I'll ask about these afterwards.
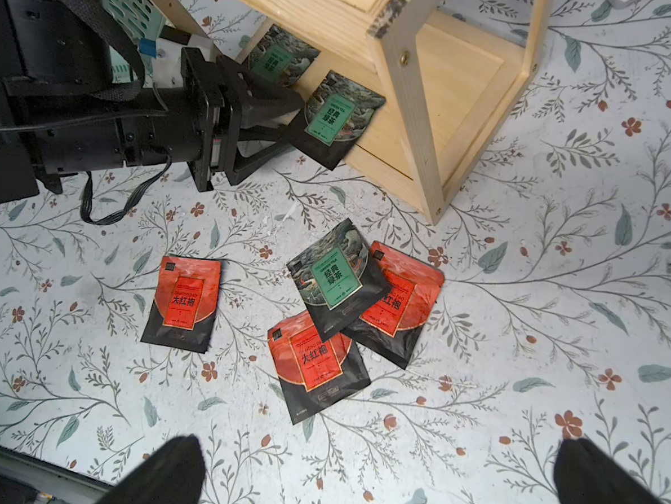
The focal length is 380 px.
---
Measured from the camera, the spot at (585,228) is 307 mm away.
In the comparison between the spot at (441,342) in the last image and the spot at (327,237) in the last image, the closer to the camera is the spot at (441,342) in the last image.
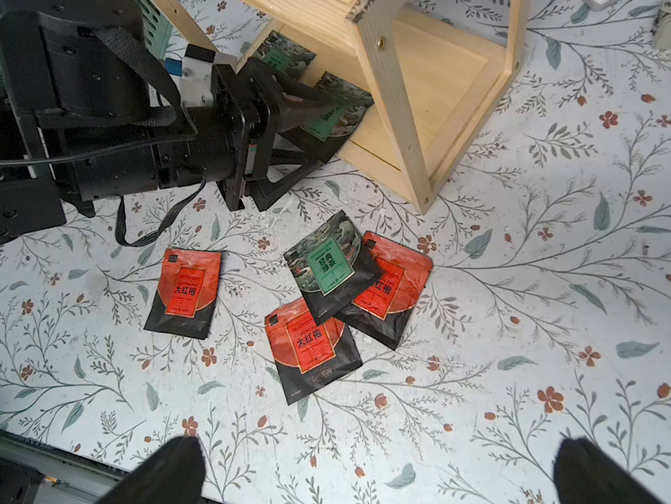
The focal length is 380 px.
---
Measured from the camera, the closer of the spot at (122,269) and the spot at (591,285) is the spot at (591,285).
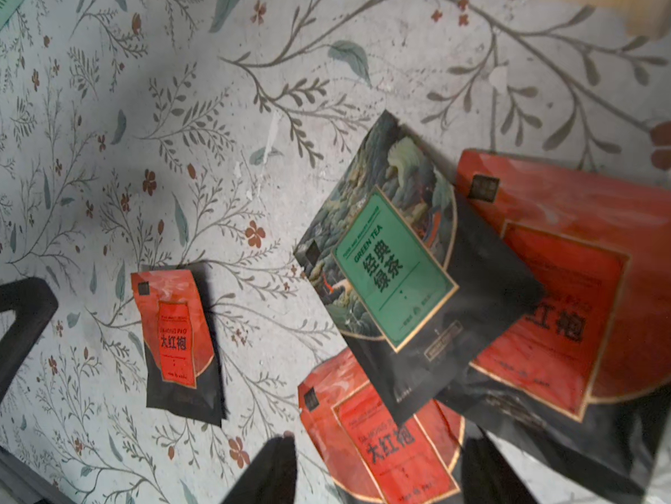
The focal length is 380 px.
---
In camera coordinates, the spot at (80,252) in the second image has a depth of 528 mm.
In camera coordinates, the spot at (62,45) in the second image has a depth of 228 mm.
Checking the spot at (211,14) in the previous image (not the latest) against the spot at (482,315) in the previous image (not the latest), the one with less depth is the spot at (482,315) in the previous image (not the latest).
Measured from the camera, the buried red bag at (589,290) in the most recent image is 110 mm away.
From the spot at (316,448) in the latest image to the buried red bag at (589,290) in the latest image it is 141 mm.
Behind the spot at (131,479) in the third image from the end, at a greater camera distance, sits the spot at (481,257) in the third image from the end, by 255 mm.
